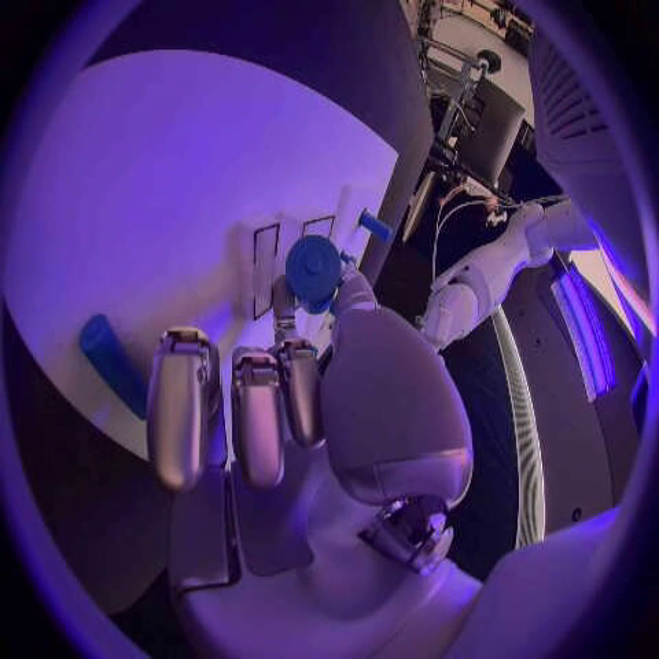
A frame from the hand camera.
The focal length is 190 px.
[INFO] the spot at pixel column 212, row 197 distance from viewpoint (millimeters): 68
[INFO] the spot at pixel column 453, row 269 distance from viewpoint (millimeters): 312
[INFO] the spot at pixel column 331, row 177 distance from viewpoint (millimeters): 135
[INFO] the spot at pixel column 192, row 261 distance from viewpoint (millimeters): 75
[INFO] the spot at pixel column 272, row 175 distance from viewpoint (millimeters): 90
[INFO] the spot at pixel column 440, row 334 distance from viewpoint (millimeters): 285
